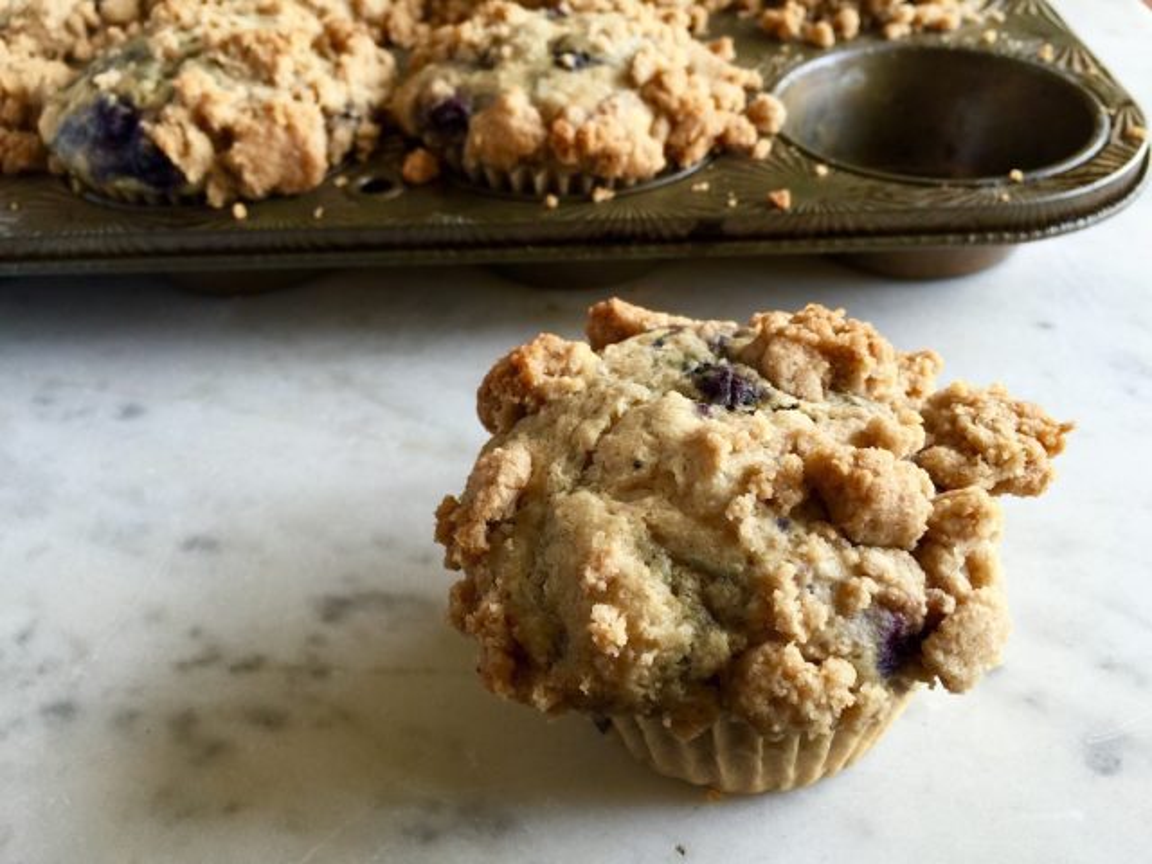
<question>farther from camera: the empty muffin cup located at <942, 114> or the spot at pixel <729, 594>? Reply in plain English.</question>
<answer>Looks like the empty muffin cup located at <942, 114>.</answer>
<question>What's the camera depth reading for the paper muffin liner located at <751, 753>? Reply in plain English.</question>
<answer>Maybe 25 centimetres.</answer>
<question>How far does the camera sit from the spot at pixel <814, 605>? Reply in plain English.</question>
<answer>About 24 centimetres from the camera.</answer>
